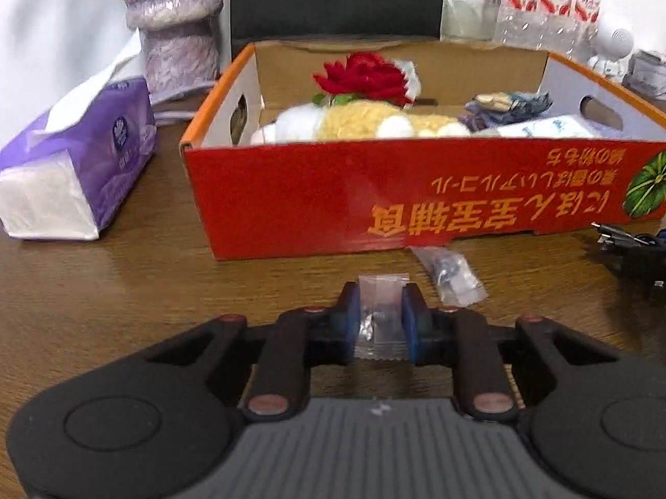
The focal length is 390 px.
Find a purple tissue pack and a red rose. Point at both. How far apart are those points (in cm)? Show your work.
Purple tissue pack: at (60, 184), depth ≈ 17.4 cm
Red rose: at (366, 75), depth ≈ 21.4 cm
Offset in the image plane ≈ 19.7 cm
Depth offset = 21.4 - 17.4 = 4.0 cm
Distance = √(offset in the image plane² + depth offset²) = √(19.7² + 4.0²) = 20.1 cm
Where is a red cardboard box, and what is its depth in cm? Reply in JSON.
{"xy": [286, 199], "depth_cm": 18.0}
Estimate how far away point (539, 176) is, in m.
0.197
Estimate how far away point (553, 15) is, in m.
0.503
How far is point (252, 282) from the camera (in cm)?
18.9
